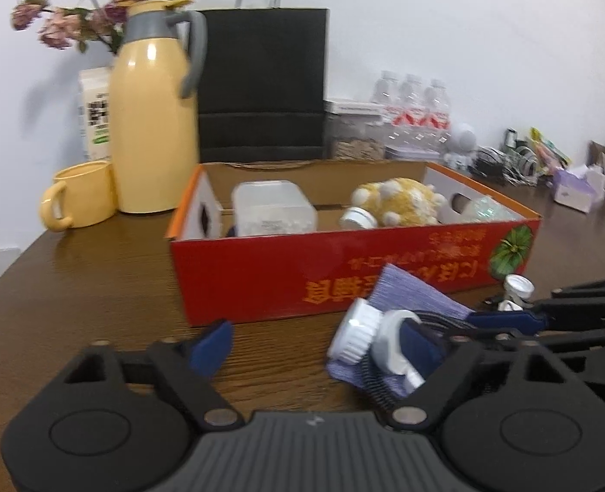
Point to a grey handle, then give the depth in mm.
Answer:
(198, 48), 344 mm

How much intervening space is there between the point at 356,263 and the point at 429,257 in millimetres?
62

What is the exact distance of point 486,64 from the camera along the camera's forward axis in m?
0.646

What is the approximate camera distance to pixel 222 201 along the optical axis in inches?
16.19

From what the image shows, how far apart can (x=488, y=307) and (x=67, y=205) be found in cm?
51.5

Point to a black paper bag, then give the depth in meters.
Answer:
(262, 85), 0.513 meters

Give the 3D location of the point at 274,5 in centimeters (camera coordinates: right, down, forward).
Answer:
(-6.3, -49.6, 53.0)

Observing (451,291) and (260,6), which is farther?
(260,6)

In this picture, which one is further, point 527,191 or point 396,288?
point 527,191

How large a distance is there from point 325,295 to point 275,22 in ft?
1.616

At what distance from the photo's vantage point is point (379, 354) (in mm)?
171

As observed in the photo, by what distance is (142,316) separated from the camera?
0.232 meters

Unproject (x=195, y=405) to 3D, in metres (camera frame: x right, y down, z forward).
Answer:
(-0.024, 0.036, 0.063)

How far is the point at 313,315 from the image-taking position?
239mm

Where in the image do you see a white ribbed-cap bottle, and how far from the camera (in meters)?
[357,335], 0.173 meters

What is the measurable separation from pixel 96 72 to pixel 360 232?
521mm

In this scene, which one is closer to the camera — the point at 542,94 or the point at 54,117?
the point at 54,117

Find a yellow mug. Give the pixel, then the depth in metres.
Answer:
[81,197], 0.368 metres

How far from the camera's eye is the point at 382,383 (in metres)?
0.165

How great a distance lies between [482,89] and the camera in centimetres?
67.8

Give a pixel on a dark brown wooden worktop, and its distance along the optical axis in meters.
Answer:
[103,292], 0.257 meters

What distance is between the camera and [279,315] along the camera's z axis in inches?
9.10
